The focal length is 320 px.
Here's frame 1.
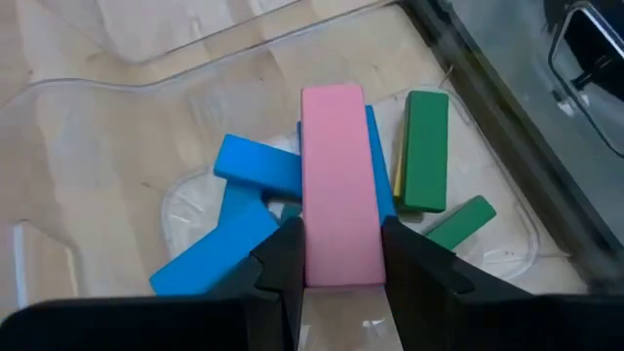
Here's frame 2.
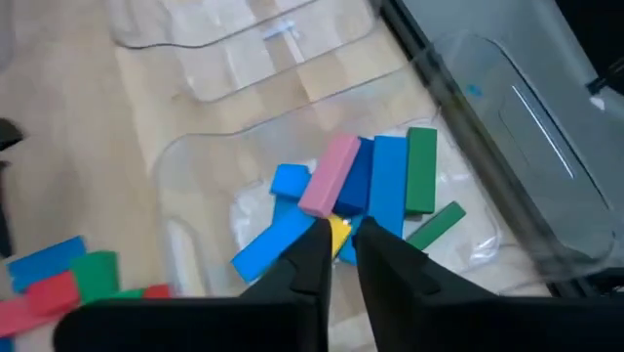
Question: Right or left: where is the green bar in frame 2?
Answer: right

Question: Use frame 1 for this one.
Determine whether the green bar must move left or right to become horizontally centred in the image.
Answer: left

